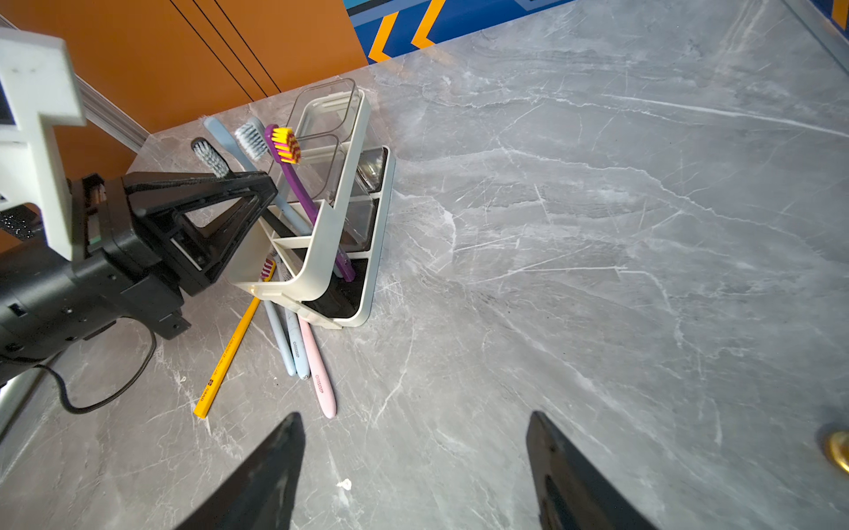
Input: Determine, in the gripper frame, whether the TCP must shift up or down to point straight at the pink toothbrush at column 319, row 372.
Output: Down
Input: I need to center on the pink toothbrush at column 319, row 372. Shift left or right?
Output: Left
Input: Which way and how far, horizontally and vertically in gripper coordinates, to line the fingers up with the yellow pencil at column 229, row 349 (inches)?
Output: 8.8 in to the left / 6.4 in down
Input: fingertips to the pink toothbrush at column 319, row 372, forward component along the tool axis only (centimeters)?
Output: 15.9 cm
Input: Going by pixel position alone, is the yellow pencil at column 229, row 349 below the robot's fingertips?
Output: No
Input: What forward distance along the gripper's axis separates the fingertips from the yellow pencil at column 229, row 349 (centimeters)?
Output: 20.9 cm
